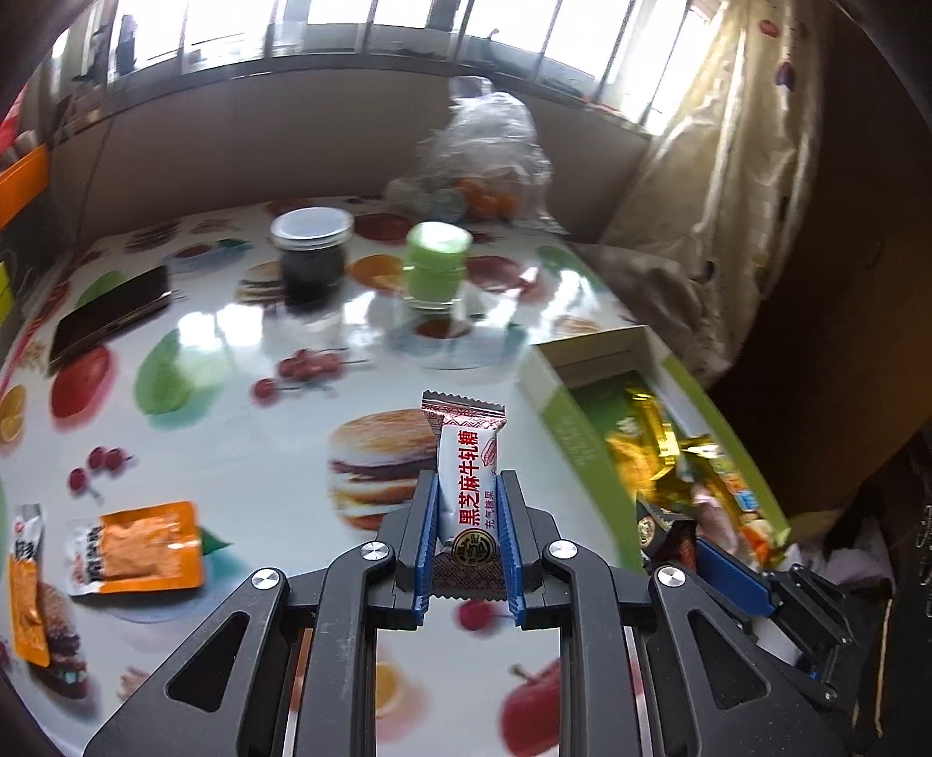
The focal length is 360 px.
To bring the white lid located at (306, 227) to the middle of the view, should the viewport pan right or left?
Left.
If the white lid were pushed a little toward the left edge of the frame, would it get farther from the centre?
Yes.
